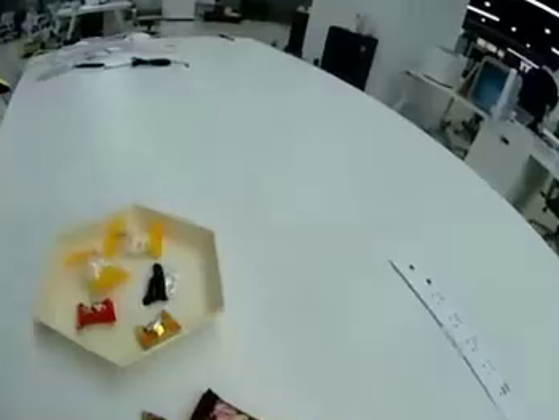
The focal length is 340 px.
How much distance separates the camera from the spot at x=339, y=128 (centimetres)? 85.6 centimetres.
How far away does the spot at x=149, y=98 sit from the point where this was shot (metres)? 0.805 metres.
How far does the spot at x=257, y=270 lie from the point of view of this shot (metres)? 0.410 metres.
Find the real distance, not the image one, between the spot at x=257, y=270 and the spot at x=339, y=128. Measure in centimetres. 56.2 centimetres.
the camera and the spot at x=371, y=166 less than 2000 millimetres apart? Yes.
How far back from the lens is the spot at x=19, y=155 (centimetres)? 52.3 centimetres.
